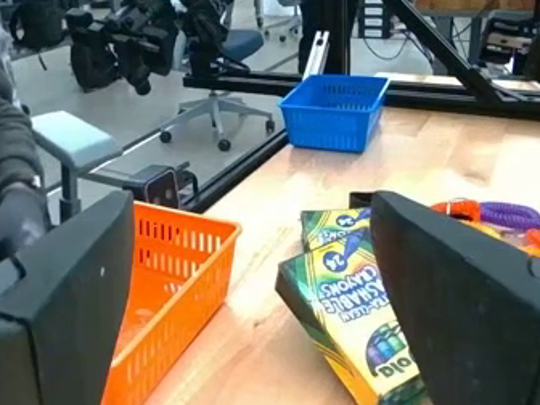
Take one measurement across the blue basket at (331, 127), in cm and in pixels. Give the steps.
Real size ≈ 11.0 cm
Edges: (281, 108), (377, 115)
Apparent size = √((377 − 281)² + (115 − 108)²) = 96 px
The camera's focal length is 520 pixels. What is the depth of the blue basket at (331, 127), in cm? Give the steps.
Distance from the camera = focal length × real size ÷ apparent size = 520 × 11.0 ÷ 96 = 59.6 cm
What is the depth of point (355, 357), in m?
0.280
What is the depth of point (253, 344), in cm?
33.8
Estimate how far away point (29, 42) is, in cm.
388.6
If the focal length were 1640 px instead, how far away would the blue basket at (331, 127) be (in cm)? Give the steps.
Distance from the camera = focal length × real size ÷ apparent size = 1640 × 11.0 ÷ 96 = 187.9 cm
